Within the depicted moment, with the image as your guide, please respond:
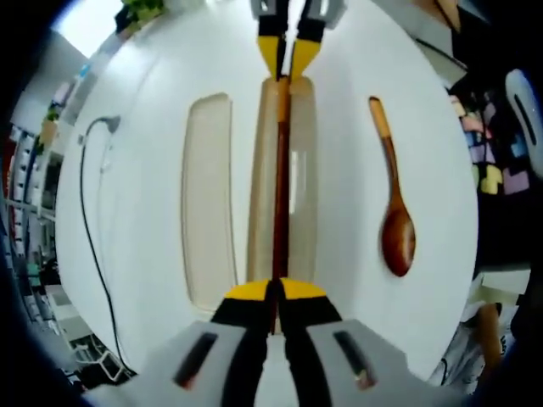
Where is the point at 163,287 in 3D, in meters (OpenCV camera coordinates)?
(-0.131, 0.100, 0.158)

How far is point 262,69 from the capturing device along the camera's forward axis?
0.179 metres

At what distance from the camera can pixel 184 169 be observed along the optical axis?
0.562ft

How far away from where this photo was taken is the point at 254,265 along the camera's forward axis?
147 mm

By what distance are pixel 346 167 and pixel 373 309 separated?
0.139 m

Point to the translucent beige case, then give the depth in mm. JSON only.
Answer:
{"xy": [209, 199], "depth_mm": 163}

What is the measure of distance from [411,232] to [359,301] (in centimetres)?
7.8

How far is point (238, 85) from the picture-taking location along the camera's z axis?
0.180 m

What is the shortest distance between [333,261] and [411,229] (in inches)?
3.15

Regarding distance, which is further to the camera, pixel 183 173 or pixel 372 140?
pixel 183 173

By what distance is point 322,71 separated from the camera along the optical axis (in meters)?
0.169

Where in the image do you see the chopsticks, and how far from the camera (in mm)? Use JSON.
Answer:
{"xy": [281, 182], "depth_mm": 144}

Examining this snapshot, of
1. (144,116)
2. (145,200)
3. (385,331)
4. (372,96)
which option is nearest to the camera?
(385,331)

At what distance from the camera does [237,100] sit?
6.92 inches

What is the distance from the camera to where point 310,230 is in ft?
0.478

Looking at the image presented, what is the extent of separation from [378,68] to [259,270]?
28.9cm

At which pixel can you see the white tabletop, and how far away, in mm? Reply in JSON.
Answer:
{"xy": [148, 253], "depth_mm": 165}

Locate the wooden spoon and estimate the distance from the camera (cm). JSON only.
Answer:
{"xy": [395, 203], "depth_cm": 13.3}

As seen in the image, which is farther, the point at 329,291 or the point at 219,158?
the point at 219,158

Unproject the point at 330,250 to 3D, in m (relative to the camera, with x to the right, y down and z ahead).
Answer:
(0.046, 0.041, 0.143)

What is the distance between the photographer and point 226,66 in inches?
7.46
